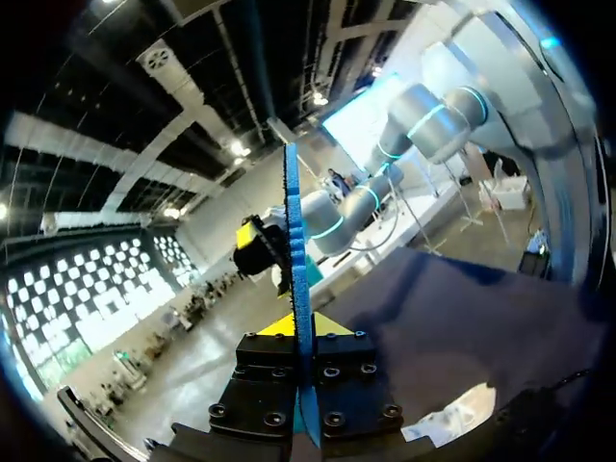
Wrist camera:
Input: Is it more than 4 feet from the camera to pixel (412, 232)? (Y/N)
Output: Y.
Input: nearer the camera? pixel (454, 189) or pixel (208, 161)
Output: Pixel (454, 189).
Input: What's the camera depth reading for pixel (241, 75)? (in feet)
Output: 14.1 feet.
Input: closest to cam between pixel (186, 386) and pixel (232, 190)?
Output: Pixel (186, 386).
